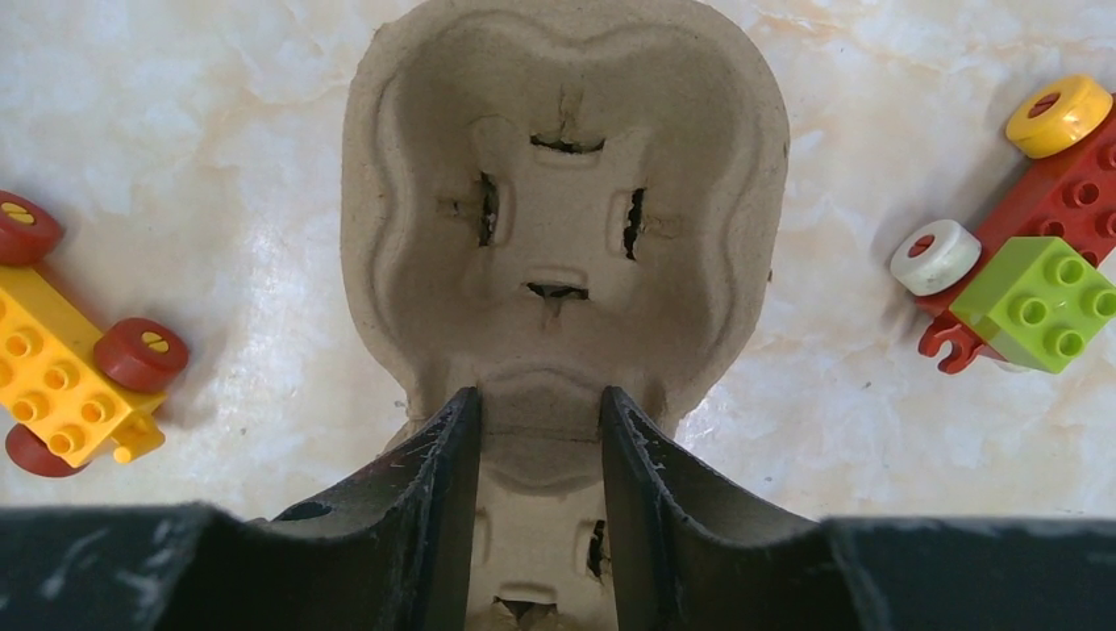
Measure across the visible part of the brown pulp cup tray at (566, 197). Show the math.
Actual size ≈ 10.1 cm
Edges: (350, 315), (758, 315)
Size in the image = 758 - 350 = 408 px
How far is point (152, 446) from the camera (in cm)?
21.0
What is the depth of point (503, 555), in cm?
18.8
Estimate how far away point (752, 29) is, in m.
0.210
